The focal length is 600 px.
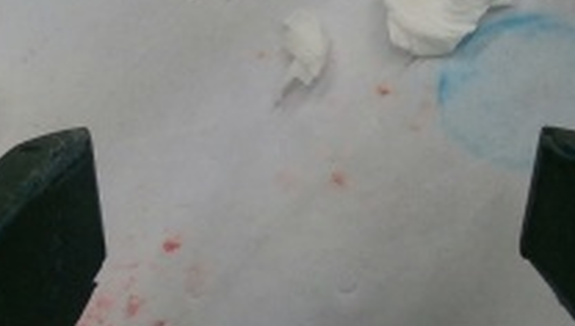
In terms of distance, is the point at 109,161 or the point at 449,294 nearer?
the point at 449,294

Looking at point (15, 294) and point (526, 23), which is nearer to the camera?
point (15, 294)

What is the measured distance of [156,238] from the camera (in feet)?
0.506

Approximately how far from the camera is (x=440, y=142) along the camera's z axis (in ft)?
0.486

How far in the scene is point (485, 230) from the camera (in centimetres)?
13.2

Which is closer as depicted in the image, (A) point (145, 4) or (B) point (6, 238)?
(B) point (6, 238)

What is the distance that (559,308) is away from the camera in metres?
0.118

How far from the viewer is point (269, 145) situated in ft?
0.533

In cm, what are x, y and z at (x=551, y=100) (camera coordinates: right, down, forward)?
(6.4, -1.5, 14.7)

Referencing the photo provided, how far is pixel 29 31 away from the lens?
0.735 feet

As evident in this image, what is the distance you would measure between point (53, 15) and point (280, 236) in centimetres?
13.8

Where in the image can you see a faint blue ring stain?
(537,84)

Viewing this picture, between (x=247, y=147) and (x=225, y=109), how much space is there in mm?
17

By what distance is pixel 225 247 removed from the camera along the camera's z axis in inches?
5.82

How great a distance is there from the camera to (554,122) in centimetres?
14.3

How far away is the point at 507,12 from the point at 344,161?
0.063 m

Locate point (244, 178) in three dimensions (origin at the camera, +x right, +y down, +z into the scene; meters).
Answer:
(-0.011, 0.004, 0.158)
